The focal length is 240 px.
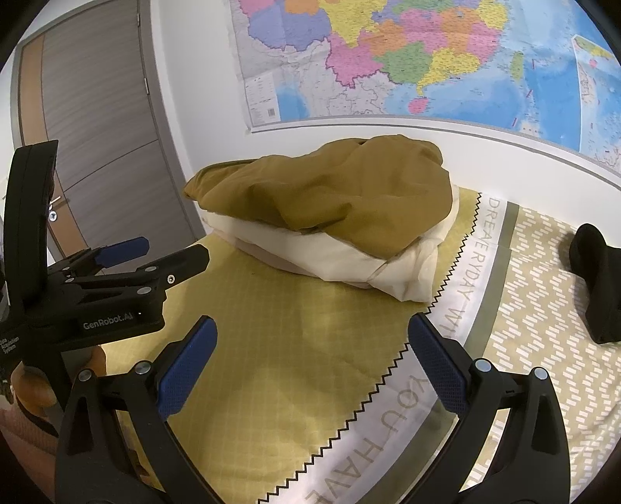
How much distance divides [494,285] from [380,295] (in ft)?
0.458

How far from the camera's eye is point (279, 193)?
0.226 meters

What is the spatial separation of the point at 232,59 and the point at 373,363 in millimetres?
780

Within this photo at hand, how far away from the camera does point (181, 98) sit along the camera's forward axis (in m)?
0.800

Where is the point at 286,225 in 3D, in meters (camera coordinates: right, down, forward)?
(-0.027, -0.029, 0.239)

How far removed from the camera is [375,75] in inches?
12.44

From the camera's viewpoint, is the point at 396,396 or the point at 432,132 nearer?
the point at 396,396

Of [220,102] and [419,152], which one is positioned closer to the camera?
[419,152]

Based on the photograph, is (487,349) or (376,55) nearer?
(487,349)

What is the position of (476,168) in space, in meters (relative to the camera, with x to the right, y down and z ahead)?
(0.255, -0.135, 0.295)

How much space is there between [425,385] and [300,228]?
17.6 cm

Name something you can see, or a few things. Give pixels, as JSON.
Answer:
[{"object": "white lettered band", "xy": [446, 330]}, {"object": "grey door", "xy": [97, 116]}]

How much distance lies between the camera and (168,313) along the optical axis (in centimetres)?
28.0

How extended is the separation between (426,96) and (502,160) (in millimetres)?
153

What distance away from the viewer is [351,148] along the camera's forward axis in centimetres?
26.7

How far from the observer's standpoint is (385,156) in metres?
0.247

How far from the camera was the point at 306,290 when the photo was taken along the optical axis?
268mm

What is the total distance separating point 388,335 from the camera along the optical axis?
20.3 centimetres
